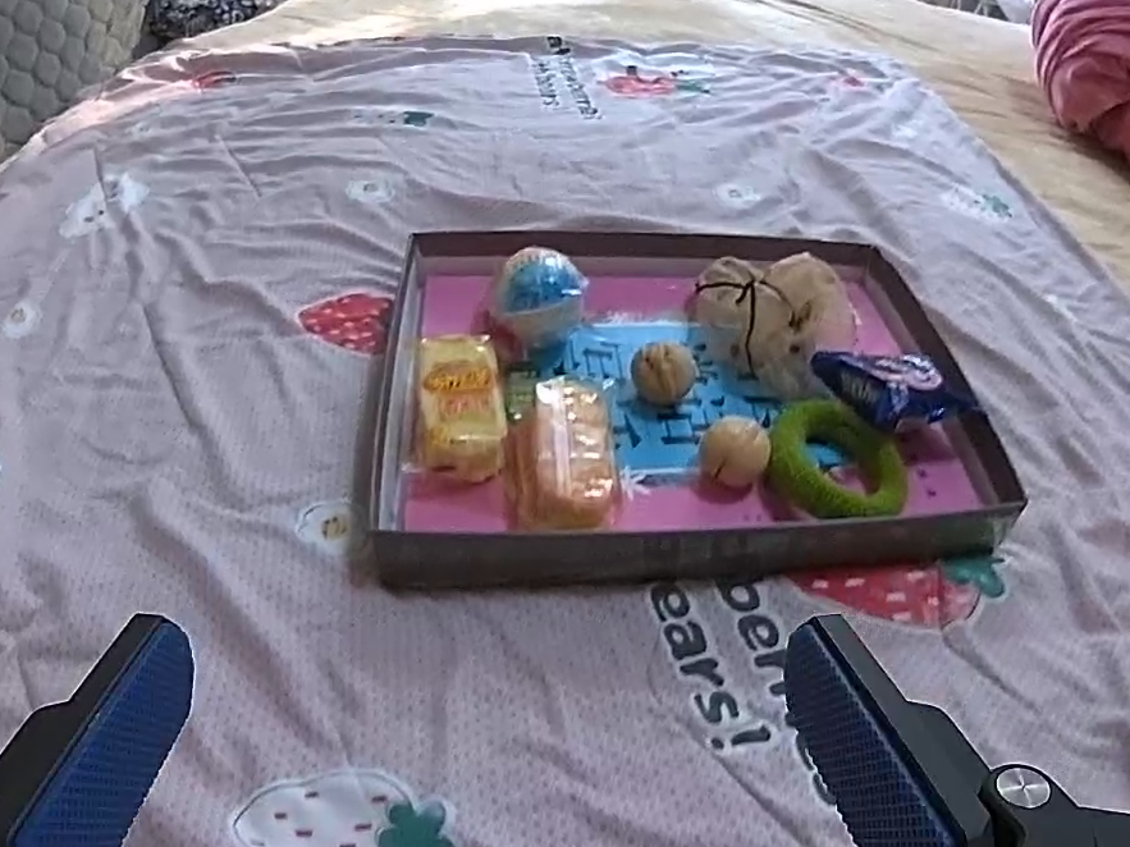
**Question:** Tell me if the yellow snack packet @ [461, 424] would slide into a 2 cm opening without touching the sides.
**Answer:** No

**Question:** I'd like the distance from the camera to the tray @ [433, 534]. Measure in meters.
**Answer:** Around 0.308 m

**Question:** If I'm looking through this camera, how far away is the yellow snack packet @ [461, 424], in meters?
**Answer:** Around 0.358 m

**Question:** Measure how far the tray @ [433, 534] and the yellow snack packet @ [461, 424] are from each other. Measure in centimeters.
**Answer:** Around 6.6 cm

